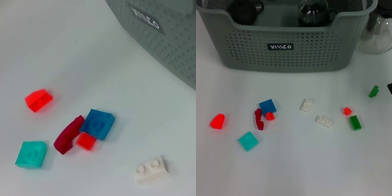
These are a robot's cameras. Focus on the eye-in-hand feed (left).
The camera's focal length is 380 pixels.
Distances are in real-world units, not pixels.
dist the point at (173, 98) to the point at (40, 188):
0.184 m.
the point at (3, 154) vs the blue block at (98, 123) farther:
The point at (3, 154).
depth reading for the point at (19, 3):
0.715 m.
